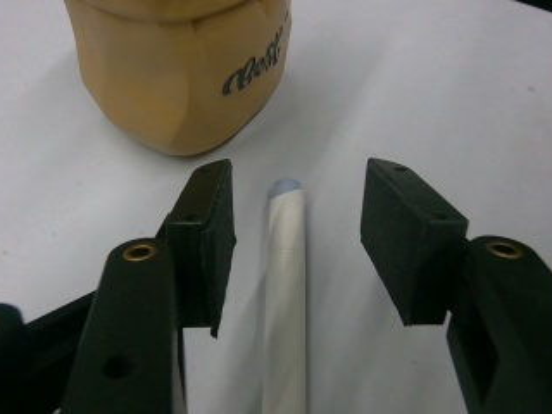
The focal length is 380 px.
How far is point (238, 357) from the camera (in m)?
0.118
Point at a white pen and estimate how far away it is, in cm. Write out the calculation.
Location: (283, 380)
Edge pixels: (266, 296), (304, 296)
Apparent size = 304 - 266 = 38 px
Real size ≈ 1.2 cm
Depth = focal length · real size / apparent size = 380 · 1.2 / 38 = 12.0 cm
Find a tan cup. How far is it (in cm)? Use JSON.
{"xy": [181, 57], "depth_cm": 11.0}
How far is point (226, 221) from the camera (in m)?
0.100
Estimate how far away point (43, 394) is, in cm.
6.5
